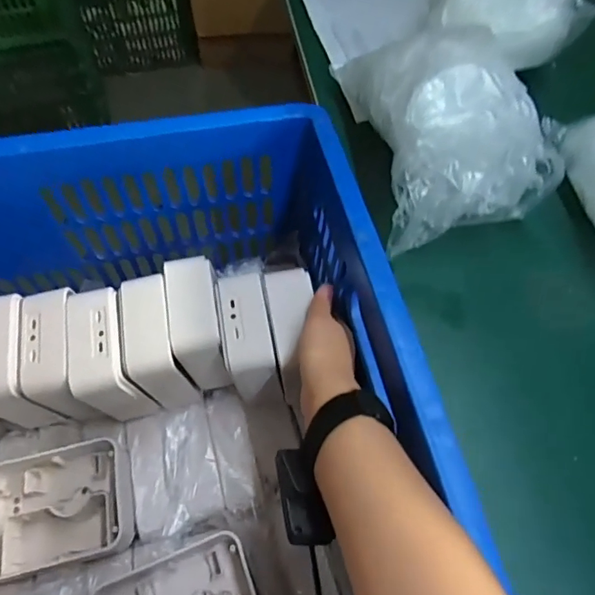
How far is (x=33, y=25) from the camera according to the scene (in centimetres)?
112.8

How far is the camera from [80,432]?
0.499 m

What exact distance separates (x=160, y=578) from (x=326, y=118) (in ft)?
1.421

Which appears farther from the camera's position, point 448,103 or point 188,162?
point 188,162

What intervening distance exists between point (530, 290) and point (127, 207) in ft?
1.300

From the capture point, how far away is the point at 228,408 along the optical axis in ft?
1.691

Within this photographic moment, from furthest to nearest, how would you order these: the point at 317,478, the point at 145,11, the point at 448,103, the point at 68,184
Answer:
1. the point at 145,11
2. the point at 68,184
3. the point at 448,103
4. the point at 317,478

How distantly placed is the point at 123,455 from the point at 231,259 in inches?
9.80

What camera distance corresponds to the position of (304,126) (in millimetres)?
440

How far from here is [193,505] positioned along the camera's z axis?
1.524ft

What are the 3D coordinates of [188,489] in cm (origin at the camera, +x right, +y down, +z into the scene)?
(-10.7, 18.7, 47.2)

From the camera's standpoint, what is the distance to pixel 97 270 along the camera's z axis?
21.52 inches

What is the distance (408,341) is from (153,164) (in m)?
0.286

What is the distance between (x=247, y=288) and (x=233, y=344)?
5.6 centimetres

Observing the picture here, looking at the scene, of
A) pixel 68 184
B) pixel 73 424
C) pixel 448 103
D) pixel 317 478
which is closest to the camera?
pixel 317 478

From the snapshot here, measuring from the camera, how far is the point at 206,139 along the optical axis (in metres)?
0.434

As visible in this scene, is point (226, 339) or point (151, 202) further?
point (151, 202)

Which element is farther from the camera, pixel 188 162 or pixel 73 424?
pixel 73 424

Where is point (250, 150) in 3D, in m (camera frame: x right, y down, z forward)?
(-0.044, -0.138, 0.456)

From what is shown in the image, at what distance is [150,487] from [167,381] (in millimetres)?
126

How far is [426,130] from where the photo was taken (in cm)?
38.0

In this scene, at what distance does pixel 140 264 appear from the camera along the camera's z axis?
21.90 inches

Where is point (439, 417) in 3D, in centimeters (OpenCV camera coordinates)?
(8.7, 7.4, 29.7)
